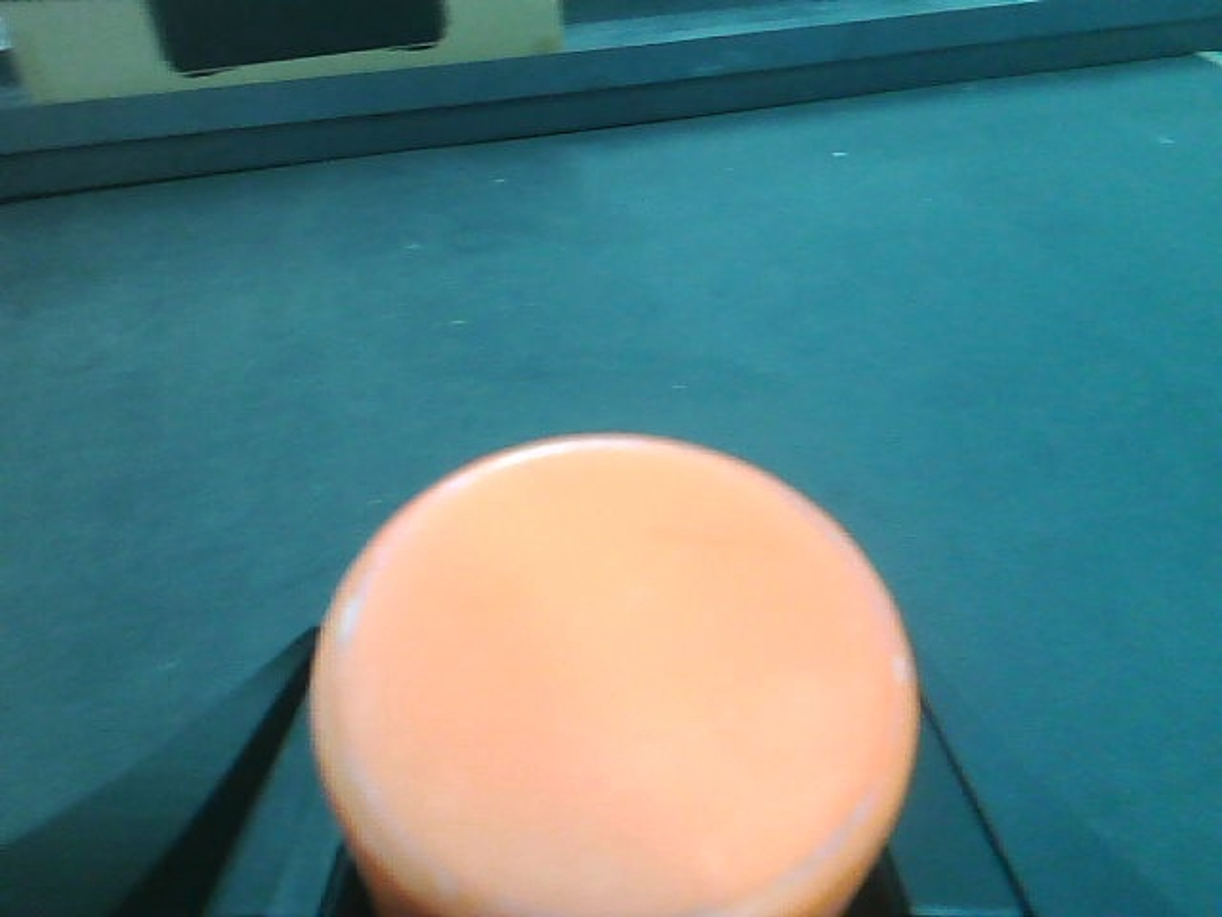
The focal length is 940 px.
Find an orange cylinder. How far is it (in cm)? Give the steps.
Position in the image: (617, 682)
Edges: (314, 676), (913, 676)
Size in the image = 913 - 314 = 599 px
Real size: about 5.3 cm
Distance from the camera = focal length * real size / size in the image = 940 * 5.3 / 599 = 8.3 cm
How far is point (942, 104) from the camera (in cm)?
91.4
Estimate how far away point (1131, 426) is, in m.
0.576
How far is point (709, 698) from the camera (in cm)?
8.2
